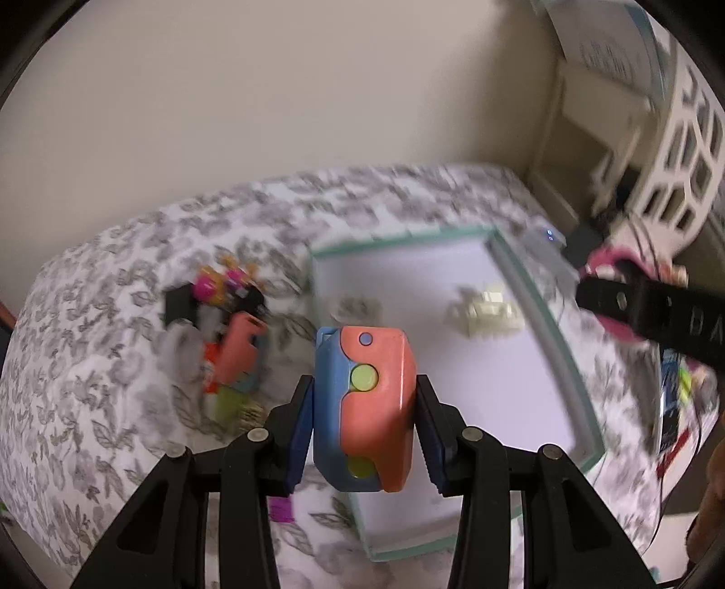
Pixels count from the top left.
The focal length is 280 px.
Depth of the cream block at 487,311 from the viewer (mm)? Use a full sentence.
Along the camera's viewing axis, the cream block at 487,311 is 252 mm out.
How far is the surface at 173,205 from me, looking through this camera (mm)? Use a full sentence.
The range from the camera to the surface at 173,205 is 422 mm.
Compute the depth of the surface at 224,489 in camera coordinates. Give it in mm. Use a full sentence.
The photo places the surface at 224,489 at a depth of 51 mm.
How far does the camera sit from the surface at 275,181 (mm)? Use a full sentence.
The range from the camera to the surface at 275,181 is 432 mm.
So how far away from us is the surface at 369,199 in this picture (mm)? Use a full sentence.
From the viewpoint of this photo, the surface at 369,199 is 391 mm away.
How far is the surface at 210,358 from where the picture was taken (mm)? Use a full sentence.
Relative to the camera, the surface at 210,358 sits at a depth of 237 mm.
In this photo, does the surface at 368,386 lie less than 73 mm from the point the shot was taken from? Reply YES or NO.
NO
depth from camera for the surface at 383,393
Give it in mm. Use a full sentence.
The surface at 383,393 sits 101 mm from the camera.
